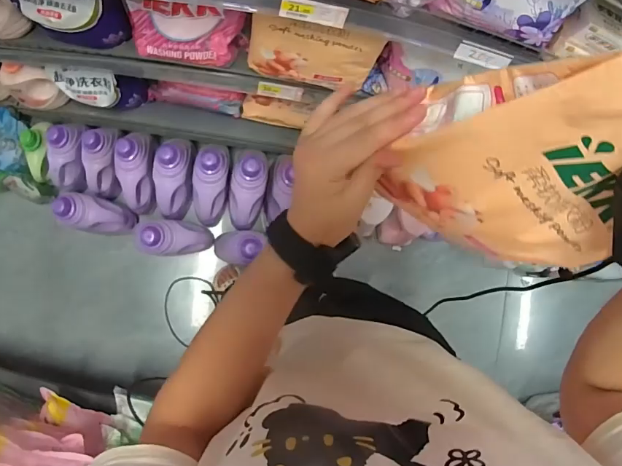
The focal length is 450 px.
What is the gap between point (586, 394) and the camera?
300 millimetres

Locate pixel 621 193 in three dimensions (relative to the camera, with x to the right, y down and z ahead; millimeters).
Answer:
(179, -18, 214)

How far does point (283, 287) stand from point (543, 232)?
19.5 cm

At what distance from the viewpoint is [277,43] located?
2.473 feet

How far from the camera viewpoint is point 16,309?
4.218ft

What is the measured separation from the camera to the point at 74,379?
136.5 cm

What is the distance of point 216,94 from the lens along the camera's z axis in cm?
111.6

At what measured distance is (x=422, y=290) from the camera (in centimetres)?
152.8

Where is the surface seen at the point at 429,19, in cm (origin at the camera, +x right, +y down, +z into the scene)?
(17.4, -31.1, 58.9)

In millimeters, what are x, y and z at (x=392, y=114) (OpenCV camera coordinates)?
(53, -77, 283)

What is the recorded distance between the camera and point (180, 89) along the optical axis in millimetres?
1127

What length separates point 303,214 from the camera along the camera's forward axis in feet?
1.06

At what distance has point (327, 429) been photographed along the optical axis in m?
0.26
